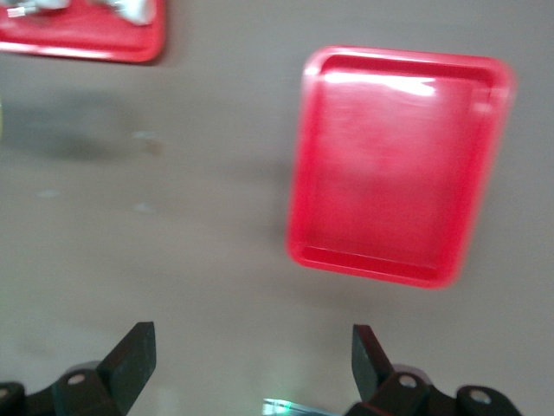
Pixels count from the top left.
sideways offset of the plain red tray at (401, 127) from fingertips: 7.6 in to the right
the plain red tray at (401, 127) approach depth from the gripper tips: 13.4 in
up-down alignment to the plain red tray at (401, 127), tool frame: 5.5 in up
